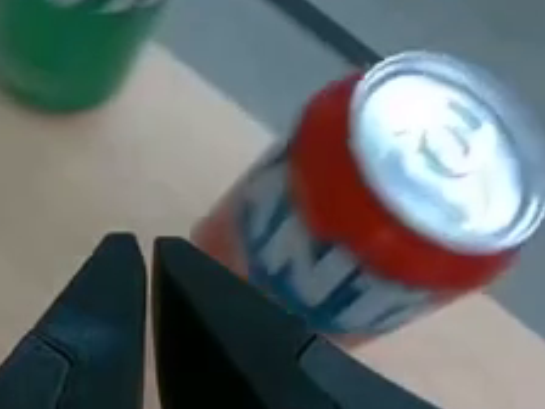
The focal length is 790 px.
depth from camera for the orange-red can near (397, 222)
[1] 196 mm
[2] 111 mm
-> 1
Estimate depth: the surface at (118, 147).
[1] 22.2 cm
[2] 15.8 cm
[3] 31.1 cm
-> 3
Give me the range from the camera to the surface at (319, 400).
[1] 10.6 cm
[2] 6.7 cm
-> 2
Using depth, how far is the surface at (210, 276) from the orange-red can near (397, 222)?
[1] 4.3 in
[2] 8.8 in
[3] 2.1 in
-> 1
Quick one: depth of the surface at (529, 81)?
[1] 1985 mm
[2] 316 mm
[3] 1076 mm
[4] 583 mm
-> 1
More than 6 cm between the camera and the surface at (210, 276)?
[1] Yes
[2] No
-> 1
